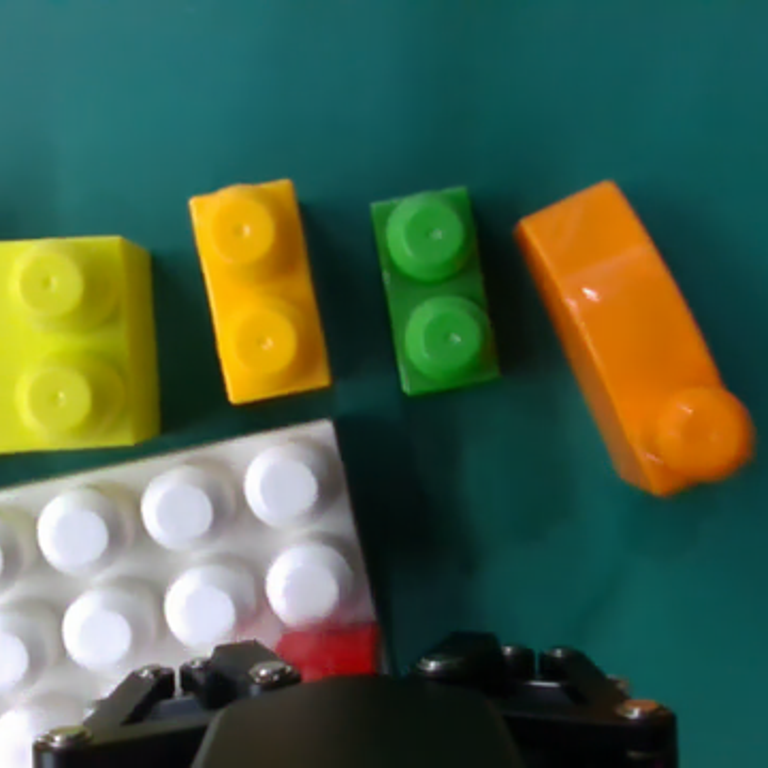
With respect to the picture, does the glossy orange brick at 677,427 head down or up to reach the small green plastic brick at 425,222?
up
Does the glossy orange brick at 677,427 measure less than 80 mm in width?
yes
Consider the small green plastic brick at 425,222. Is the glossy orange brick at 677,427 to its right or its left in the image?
right
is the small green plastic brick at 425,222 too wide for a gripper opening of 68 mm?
no
